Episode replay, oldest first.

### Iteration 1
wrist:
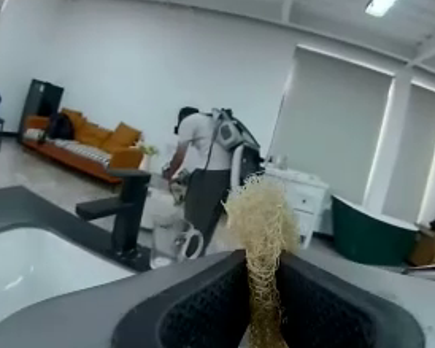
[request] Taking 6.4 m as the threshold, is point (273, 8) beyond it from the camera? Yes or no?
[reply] no

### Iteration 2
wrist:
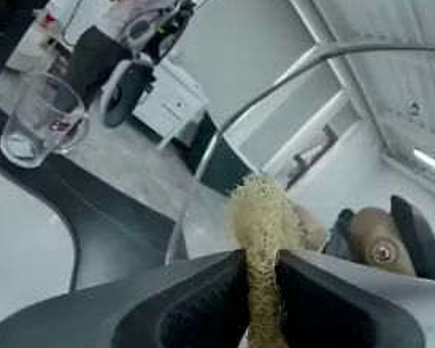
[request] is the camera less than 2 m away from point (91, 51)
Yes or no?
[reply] yes
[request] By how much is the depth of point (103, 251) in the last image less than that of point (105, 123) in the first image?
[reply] 3.13 m
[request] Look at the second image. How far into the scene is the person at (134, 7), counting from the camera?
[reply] 1.07 m
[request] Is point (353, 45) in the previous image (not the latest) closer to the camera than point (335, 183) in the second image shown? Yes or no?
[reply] yes
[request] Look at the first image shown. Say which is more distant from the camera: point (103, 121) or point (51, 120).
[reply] point (103, 121)
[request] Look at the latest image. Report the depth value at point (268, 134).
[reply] 3.73 m
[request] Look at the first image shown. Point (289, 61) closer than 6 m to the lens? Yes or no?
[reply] yes
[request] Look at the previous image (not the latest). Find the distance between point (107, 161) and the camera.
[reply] 2.72 m
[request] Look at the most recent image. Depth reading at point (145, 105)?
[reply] 2.40 m
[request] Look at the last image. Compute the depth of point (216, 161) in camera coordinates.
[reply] 2.86 m
